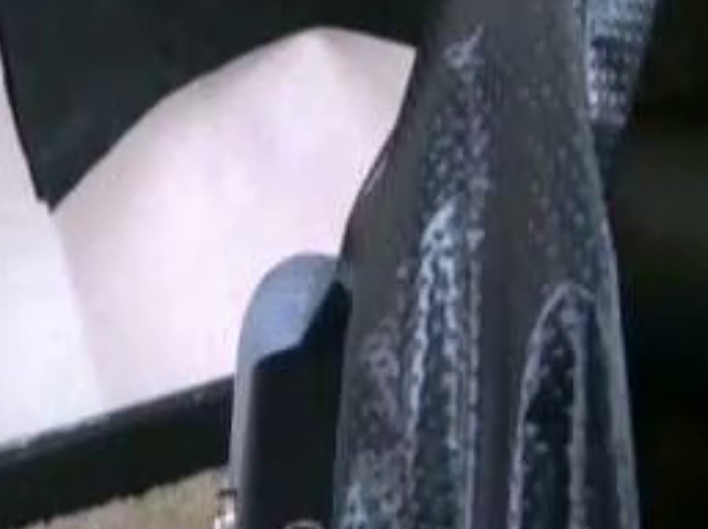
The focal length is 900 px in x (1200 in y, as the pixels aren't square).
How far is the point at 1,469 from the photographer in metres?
0.511

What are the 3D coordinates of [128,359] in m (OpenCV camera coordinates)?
(-0.133, 0.042, 0.517)

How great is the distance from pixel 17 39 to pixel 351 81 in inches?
7.75

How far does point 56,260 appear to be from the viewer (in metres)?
0.470

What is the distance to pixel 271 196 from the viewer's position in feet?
1.647

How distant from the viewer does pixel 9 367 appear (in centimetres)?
48.8

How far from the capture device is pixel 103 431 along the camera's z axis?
52.8cm

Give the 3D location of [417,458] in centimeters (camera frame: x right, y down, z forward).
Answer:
(0.6, 1.4, 8.7)

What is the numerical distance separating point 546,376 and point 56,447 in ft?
1.588

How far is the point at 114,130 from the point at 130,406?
0.583ft

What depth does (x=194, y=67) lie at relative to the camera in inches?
16.87

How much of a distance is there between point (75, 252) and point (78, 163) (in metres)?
0.099

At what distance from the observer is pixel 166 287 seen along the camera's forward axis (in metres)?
0.504

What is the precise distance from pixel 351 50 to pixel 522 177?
39.9 cm

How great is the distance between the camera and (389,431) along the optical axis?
89 mm

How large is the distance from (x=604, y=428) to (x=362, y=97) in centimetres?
42.1

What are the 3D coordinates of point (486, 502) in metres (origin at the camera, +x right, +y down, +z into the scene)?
(0.012, 0.017, 0.084)

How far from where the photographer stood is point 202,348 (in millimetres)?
534
